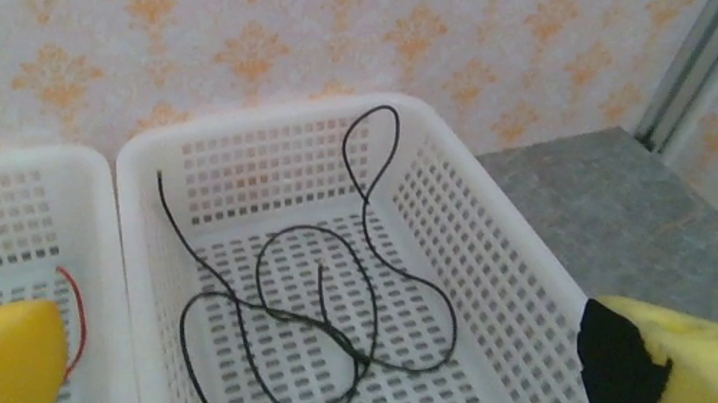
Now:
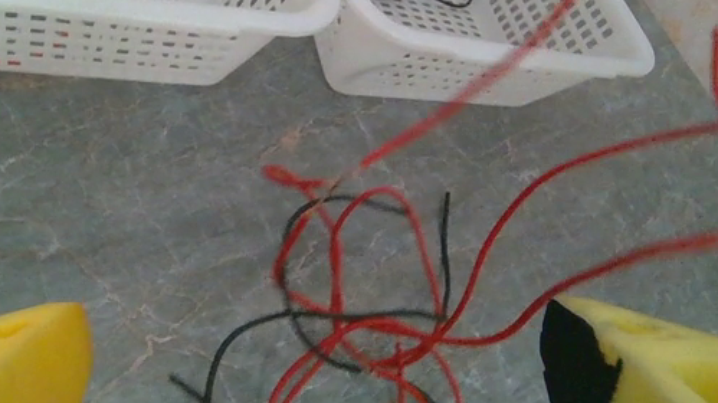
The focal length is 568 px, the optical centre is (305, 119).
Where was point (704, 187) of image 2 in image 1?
out of view
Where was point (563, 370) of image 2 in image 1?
on the gripper
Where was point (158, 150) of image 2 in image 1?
out of view
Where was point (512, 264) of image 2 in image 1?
out of view
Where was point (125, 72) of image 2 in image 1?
out of view
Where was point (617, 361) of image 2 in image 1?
on the gripper
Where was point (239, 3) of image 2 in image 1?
out of view
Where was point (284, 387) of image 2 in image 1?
out of view
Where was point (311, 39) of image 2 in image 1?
out of view
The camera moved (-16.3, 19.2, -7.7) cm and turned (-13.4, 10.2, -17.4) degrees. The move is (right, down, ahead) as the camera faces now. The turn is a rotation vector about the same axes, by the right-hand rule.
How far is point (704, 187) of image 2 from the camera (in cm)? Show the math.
Same point in image 1: out of view, so can't triangulate
Depth by eye ≈ 54.2 cm
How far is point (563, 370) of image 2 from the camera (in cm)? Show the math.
Same point in image 1: it moves with the camera, so can't triangulate
Depth by eye ≈ 8.6 cm
